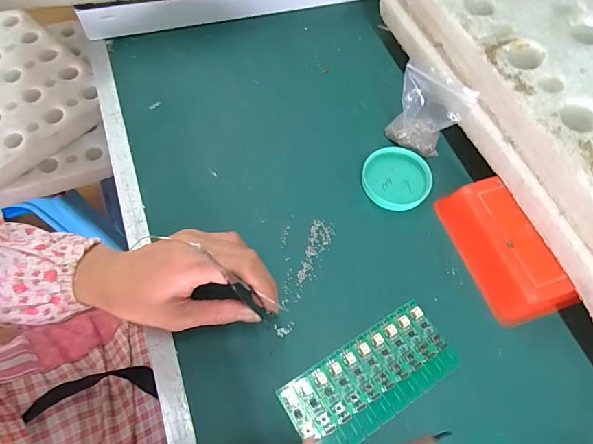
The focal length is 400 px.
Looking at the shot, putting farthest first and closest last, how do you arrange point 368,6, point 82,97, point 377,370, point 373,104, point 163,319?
1. point 82,97
2. point 368,6
3. point 373,104
4. point 377,370
5. point 163,319

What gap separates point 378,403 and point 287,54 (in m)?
0.38

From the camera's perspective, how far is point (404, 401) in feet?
1.02

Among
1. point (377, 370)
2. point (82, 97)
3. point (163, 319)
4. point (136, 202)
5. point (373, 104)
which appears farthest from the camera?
point (82, 97)

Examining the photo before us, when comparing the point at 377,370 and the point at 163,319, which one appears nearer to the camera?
the point at 163,319

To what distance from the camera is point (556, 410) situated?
311mm

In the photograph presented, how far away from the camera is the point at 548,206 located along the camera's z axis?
1.033 ft

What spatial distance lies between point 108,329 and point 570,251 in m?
0.50

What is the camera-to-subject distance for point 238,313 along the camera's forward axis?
29.4 centimetres

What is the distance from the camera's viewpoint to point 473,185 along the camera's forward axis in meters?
0.36

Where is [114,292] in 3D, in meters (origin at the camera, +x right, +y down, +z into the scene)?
(-0.131, 0.051, 0.284)

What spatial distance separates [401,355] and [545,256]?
0.470 feet

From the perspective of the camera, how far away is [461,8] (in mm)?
369

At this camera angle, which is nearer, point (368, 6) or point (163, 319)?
point (163, 319)

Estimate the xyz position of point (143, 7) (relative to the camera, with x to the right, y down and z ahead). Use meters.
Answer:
(-0.171, -0.239, 0.442)

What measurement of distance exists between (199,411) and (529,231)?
306mm

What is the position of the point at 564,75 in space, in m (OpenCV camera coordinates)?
(0.218, -0.119, 0.324)

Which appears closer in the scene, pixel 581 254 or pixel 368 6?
pixel 581 254

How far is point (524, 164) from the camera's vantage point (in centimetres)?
33.1

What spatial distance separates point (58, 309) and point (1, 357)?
166 mm

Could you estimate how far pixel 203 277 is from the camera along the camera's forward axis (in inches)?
10.89

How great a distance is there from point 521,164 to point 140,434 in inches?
18.17

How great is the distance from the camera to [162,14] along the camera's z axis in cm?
45.6
